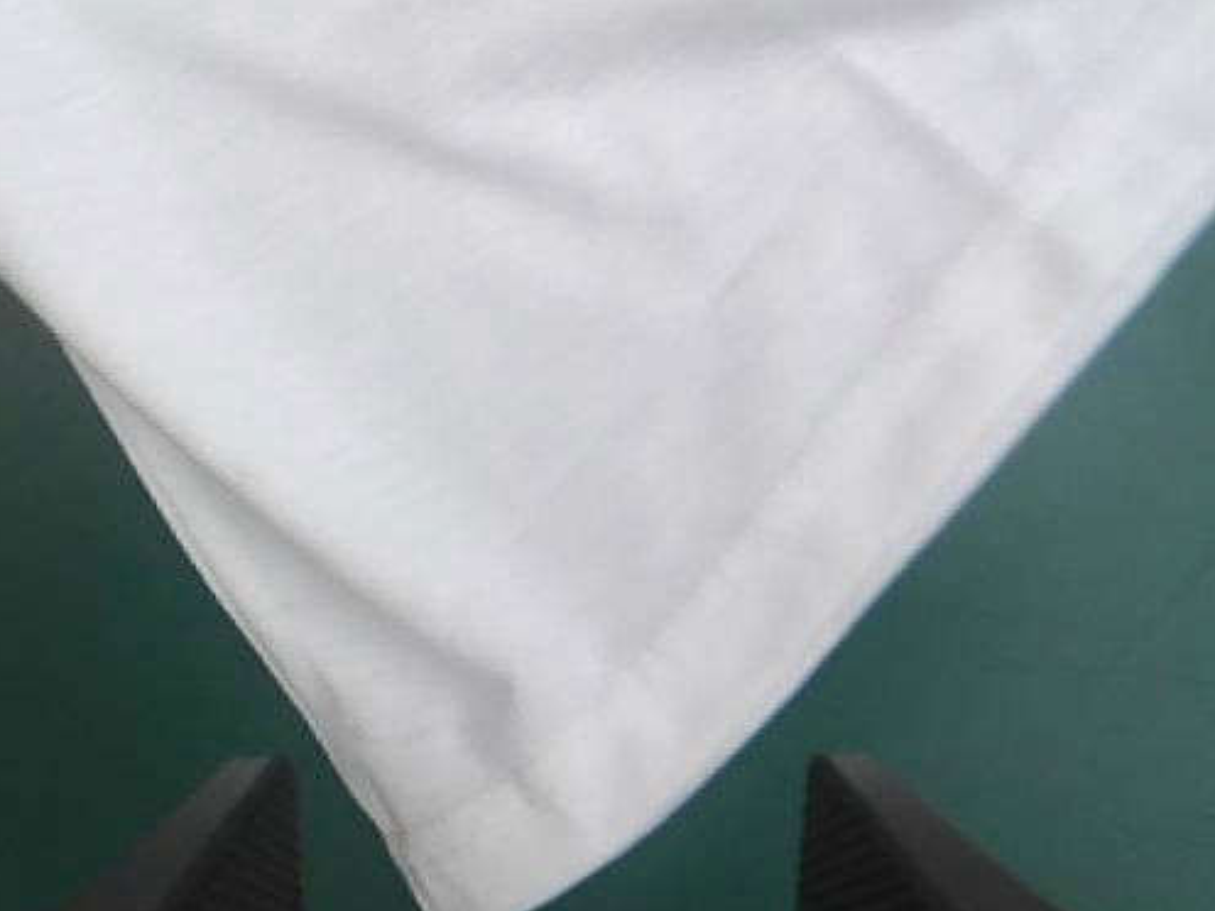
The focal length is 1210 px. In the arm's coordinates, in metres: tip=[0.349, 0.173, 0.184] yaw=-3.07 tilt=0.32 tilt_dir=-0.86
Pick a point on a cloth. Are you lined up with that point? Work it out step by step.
Cloth: at (547, 348)
Going straight down, the gripper lands at: (639, 651)
Error right in the picture ≈ -0.018 m
Error up in the picture ≈ 0.053 m
Picture right, in the arm's axes = (cos(yaw), sin(yaw)) = (cos(-3.07), sin(-3.07)) = (-0.997, -0.072)
Picture up, in the arm's axes = (-sin(yaw), cos(yaw)) = (0.072, -0.997)
Move = error right × picture right + error up × picture up = -0.018 × (-0.997, -0.072) + 0.053 × (0.072, -0.997) = (0.022, -0.052) m
Goal = tip + move = (0.349, 0.173) + (0.022, -0.052) = (0.371, 0.121) m
Length of the move = √(0.022² + (-0.052)²) = 0.056 m
Lined up (within 0.02 m)? 0.056 ≥ 0.02, so no
